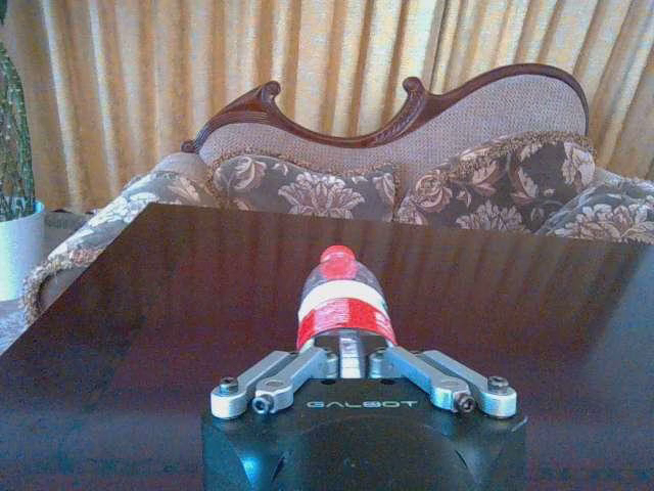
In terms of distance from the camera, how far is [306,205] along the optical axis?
145.1 cm

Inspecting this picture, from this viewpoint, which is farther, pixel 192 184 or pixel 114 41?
pixel 114 41

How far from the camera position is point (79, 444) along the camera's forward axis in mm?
229

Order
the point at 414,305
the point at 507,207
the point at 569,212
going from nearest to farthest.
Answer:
the point at 414,305, the point at 569,212, the point at 507,207

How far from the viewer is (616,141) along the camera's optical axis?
231.8cm

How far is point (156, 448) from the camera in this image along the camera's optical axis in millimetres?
232

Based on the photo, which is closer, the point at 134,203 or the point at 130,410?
the point at 130,410

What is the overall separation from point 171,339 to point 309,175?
1220 mm

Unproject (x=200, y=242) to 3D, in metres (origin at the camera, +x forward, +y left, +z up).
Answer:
(0.460, 0.147, 0.009)

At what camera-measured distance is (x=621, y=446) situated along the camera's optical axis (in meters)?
0.27

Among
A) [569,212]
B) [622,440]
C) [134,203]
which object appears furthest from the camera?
[569,212]

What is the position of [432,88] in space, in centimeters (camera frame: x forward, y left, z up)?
(213.2, -55.2, 86.1)

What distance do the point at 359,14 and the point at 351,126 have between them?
530mm

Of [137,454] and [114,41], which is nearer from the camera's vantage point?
[137,454]

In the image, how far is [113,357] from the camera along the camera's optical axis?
0.953 ft

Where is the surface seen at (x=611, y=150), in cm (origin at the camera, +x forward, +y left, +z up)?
(229.3, -162.4, 57.2)

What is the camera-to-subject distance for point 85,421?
0.794 feet

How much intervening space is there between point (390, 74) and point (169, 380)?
82.07 inches

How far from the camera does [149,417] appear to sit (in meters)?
0.25

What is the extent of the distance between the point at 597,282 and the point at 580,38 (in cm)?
219.8

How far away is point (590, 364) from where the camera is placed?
34.5cm

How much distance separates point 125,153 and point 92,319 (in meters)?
2.11

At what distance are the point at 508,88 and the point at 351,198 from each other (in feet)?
2.63
